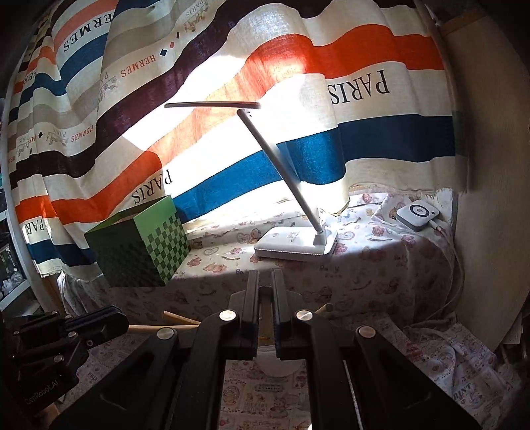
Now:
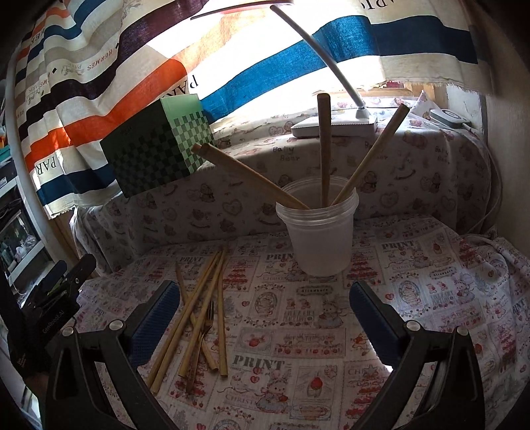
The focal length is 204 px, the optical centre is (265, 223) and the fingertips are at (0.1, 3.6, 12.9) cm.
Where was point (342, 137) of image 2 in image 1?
[299, 261]
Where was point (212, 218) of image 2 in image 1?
[187, 315]
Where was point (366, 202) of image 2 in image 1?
[322, 309]
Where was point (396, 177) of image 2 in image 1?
[351, 289]
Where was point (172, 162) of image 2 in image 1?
[148, 273]
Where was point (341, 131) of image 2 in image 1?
[298, 258]
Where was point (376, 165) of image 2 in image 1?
[330, 283]
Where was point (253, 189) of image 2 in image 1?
[221, 300]
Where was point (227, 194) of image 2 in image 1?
[198, 301]
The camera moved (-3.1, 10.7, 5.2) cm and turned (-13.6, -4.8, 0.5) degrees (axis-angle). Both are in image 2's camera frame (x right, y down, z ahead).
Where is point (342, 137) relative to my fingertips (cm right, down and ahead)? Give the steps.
Match in image 1: (299, 261)
Lens distortion: too large to triangulate
Estimated depth ≈ 25.2 cm
Right of the camera ≈ 10.9 cm
Down from the camera ≈ -12.1 cm
From the fingertips = (right, down, depth) - fingertips = (10.9, -12.1, 25.2) - (0.1, 3.6, 12.9) = (10.8, -15.7, 12.3) cm
Between the fingers? no
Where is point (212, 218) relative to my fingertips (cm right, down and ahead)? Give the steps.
Match in image 1: (187, 315)
Lens distortion: too large to triangulate
Estimated depth ≈ 36.4 cm
Right of the camera = (x - centre x) · depth / focal length = (212 - 265) · 36.4 / 204 = -9.5 cm
Down from the camera = (y - centre y) · depth / focal length = (218 - 223) · 36.4 / 204 = -0.9 cm
From the fingertips = (right, down, depth) - fingertips = (-9.5, -0.9, 36.4) - (0.1, 3.6, 12.9) = (-9.6, -4.5, 23.5) cm
Between the fingers? no
